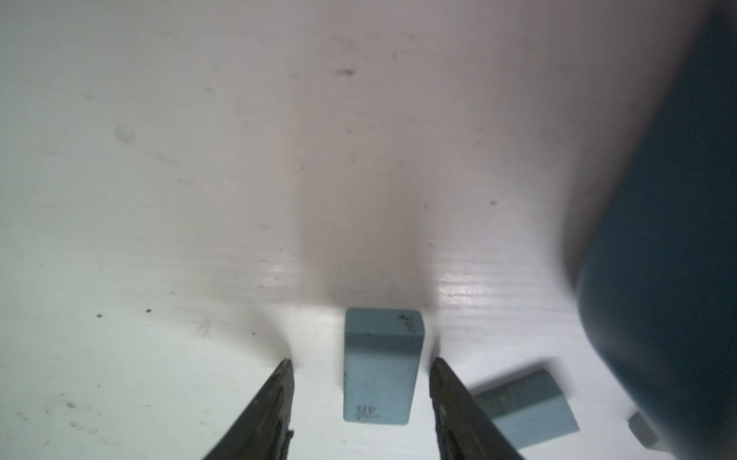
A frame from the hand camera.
The real width of the blue eraser at x=385, y=334 is roughly 24 millimeters.
The blue eraser at x=385, y=334 is at a depth of 78 millimeters.
